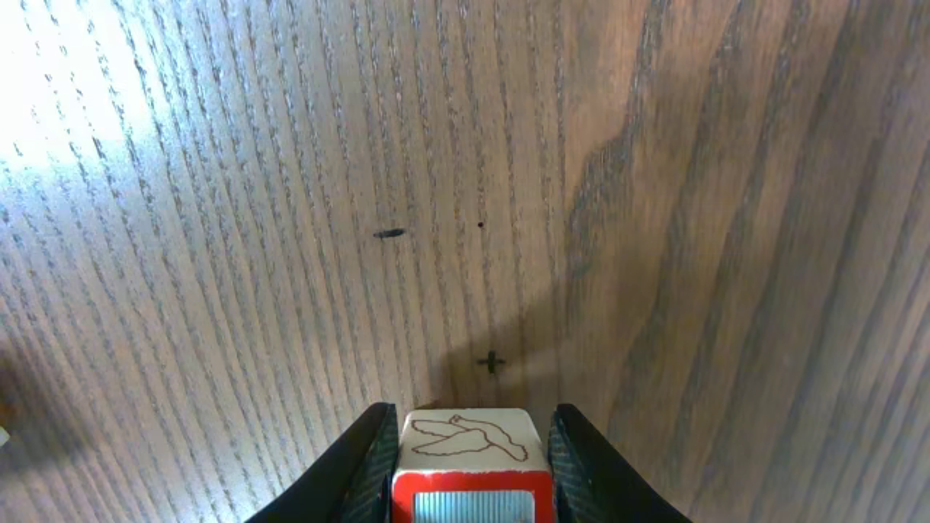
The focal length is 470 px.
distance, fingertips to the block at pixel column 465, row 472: 0.012 m
